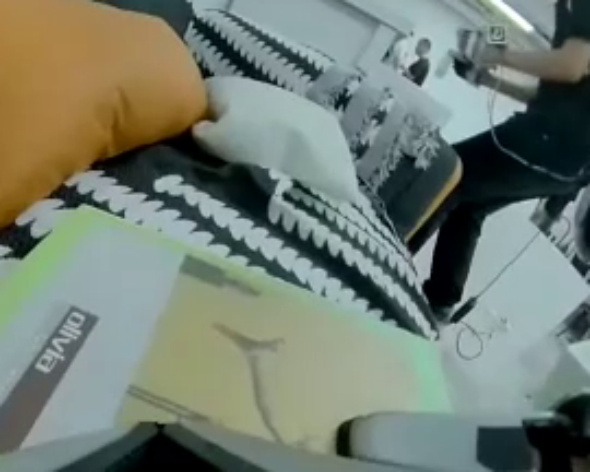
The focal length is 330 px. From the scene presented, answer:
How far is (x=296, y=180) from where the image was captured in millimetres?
430

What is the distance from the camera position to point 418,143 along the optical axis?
60.3 centimetres

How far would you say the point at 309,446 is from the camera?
0.139 meters

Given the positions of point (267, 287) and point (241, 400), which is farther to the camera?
point (267, 287)

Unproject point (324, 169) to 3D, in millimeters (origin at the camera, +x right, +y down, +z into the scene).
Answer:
(38, -83, 435)

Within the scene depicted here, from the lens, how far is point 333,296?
0.311 metres

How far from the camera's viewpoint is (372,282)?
350 millimetres

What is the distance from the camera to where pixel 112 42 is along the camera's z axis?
22.8 centimetres

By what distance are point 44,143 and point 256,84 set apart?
368 millimetres

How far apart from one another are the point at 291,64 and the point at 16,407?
0.619 metres

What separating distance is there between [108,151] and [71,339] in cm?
20.3

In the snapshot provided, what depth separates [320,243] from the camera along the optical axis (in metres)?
0.348

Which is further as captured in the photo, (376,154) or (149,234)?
(376,154)

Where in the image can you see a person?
(551, 86)

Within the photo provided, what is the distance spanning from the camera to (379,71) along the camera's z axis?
100.9 cm

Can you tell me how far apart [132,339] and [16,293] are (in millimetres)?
55

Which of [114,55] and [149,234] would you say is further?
[114,55]

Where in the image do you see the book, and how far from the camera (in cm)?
(180, 357), 12.7 cm

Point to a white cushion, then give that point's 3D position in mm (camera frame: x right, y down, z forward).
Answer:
(276, 140), at (-19, -115, 406)

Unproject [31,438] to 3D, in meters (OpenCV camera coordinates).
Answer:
(-0.078, 0.067, 0.071)
